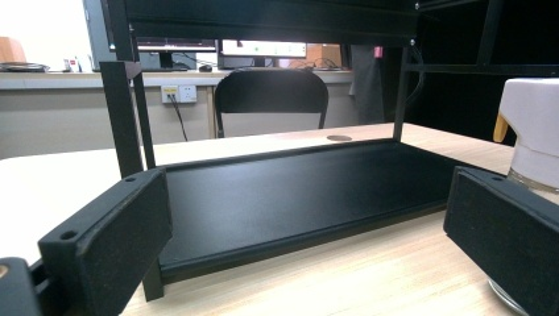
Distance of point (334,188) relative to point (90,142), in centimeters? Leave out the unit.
144.8
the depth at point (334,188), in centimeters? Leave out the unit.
29.5
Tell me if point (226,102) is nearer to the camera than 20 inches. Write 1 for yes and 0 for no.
0
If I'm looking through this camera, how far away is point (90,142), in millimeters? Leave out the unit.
1369
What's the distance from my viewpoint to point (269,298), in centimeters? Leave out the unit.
16.9
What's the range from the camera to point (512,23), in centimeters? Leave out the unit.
107.8
